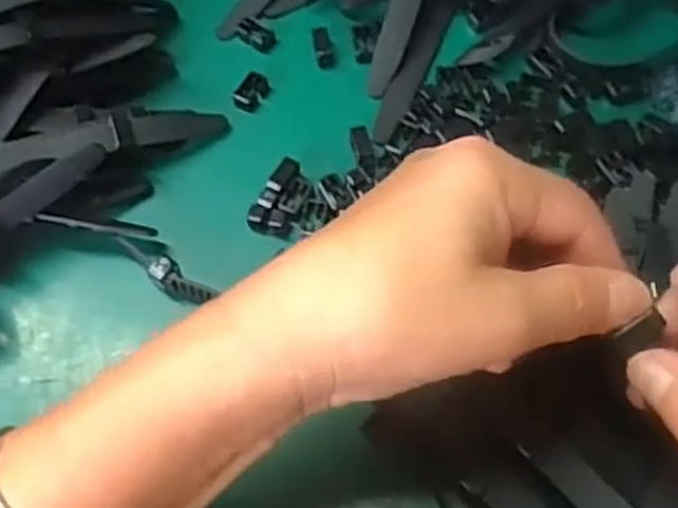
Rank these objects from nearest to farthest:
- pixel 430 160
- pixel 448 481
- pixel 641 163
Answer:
pixel 430 160 → pixel 448 481 → pixel 641 163

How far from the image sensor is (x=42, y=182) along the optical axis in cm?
30.9

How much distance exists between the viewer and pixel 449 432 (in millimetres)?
293

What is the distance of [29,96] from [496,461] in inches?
8.97

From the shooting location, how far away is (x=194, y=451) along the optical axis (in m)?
0.218

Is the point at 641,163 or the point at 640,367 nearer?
the point at 640,367

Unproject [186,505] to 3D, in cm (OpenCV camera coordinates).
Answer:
(-4.3, 7.0, 23.2)

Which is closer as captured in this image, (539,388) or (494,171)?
(494,171)

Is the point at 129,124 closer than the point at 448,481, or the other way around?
the point at 448,481

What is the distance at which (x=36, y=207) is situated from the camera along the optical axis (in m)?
0.313

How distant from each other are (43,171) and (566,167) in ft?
0.677

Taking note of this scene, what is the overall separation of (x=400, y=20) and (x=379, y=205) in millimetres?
164

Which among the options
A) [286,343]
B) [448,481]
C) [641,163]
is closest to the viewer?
[286,343]

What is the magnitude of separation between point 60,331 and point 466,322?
0.588 ft

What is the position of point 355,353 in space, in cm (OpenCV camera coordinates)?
(0.4, 2.5, 21.4)

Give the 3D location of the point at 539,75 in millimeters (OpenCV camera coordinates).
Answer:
(88, -78, 366)

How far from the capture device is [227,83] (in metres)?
0.370

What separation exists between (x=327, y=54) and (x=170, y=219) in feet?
0.342

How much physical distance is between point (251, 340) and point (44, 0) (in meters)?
0.192

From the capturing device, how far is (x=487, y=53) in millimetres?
364

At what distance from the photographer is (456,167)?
0.229 m

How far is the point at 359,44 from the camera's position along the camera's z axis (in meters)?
0.377

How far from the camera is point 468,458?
0.289 m
